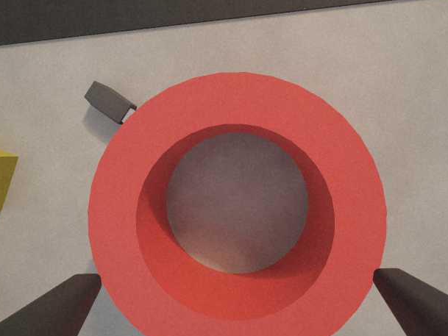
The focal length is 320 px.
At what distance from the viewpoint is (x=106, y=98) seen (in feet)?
0.52

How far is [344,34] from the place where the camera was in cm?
16.1

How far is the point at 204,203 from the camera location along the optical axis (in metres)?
0.17

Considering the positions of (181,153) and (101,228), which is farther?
(181,153)

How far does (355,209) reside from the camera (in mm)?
117

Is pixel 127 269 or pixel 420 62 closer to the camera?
pixel 127 269

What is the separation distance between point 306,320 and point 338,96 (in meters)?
0.11

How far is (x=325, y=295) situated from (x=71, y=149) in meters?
0.14

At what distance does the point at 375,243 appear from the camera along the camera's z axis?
11.7 cm

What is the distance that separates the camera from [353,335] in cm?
16.7

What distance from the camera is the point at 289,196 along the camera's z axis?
166 millimetres

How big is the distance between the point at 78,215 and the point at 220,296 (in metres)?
0.09

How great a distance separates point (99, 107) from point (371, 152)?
0.461 feet

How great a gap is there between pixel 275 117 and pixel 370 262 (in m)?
0.07

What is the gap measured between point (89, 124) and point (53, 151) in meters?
0.03

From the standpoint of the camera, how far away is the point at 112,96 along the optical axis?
0.521ft

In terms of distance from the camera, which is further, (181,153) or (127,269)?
(181,153)

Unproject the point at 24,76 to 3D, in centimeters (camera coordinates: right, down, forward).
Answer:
(-10.8, -4.9, 17.2)

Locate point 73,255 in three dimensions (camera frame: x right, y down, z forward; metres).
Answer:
(-0.083, 0.048, 0.174)

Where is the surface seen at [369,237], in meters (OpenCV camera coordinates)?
(0.054, 0.026, 0.117)

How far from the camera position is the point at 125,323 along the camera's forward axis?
0.17 meters
